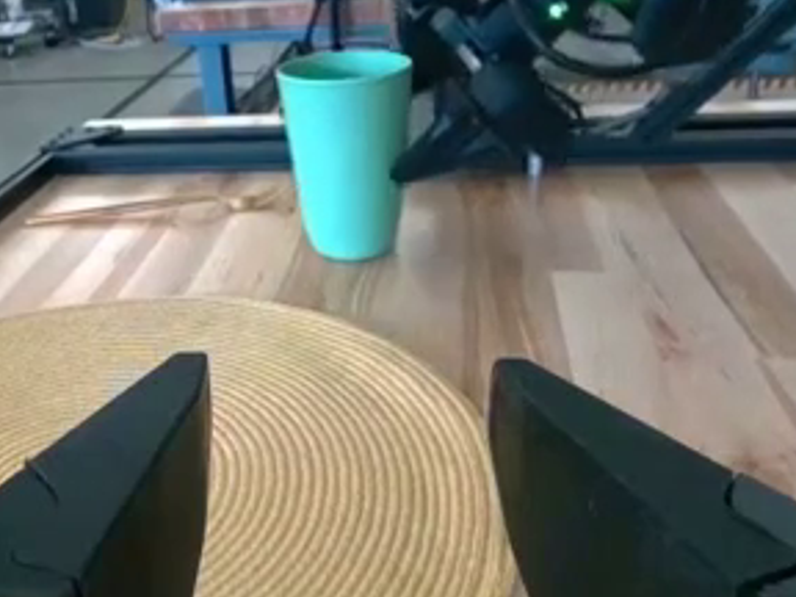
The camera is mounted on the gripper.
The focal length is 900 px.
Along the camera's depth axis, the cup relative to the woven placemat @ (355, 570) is farther.
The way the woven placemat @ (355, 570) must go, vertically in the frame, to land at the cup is up.
